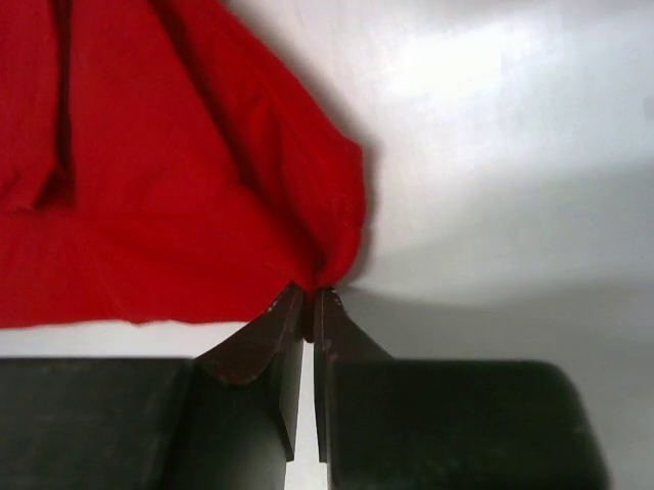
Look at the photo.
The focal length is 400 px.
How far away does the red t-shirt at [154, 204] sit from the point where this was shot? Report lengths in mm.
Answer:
177 mm.
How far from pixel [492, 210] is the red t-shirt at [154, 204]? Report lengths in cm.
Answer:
13.9 cm.
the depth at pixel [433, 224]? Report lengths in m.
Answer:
0.126 m.
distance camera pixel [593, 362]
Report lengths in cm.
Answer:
11.1 cm.
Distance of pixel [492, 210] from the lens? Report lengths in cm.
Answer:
11.6 cm.
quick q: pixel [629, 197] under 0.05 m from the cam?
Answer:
No.
